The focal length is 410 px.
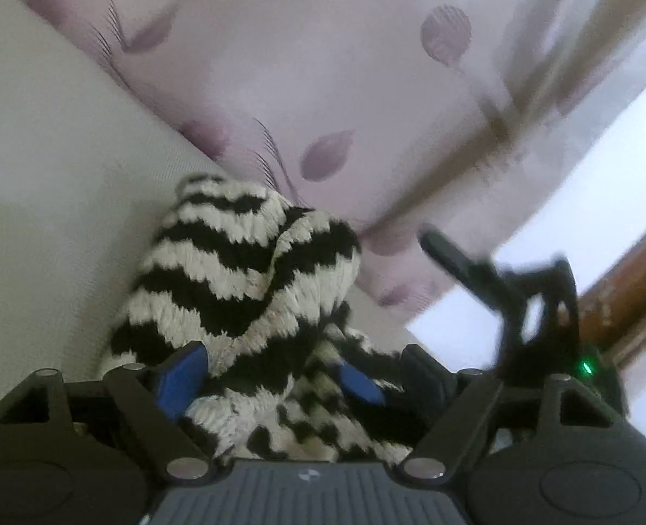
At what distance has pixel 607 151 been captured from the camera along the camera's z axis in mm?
642

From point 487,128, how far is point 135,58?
485mm

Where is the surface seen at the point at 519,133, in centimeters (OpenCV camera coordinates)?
(28.2, -18.3, 51.6)

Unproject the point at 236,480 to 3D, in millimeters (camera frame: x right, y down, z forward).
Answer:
(-14, 35, 58)

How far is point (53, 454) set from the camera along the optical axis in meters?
0.054

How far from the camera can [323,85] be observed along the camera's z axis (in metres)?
0.464

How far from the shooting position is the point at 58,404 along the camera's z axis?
70 mm

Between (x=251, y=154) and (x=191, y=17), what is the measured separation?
19.2 centimetres

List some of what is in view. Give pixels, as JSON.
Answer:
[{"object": "small black-and-white zigzag knit garment", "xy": [247, 284]}]

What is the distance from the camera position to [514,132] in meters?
0.525

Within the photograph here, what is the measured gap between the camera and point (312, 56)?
43.2 cm

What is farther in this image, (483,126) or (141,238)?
(483,126)

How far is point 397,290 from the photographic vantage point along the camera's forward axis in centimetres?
72.3

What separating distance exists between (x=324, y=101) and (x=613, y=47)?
0.483m

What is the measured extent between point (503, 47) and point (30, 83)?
0.562 m

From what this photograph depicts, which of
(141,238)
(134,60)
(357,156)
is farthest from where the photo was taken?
(357,156)

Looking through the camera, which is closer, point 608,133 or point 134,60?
point 134,60

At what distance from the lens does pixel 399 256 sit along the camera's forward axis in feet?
2.139
